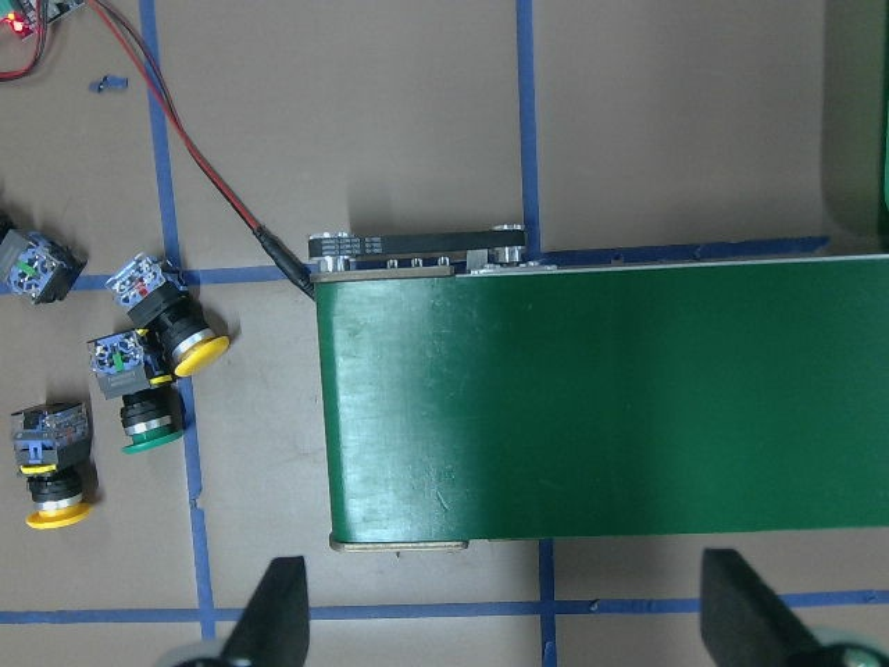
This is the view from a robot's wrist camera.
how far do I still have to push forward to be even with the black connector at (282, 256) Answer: Approximately 273 mm.
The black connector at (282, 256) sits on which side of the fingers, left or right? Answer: Left.
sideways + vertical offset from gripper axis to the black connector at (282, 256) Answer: Left 123 mm; up 79 mm.
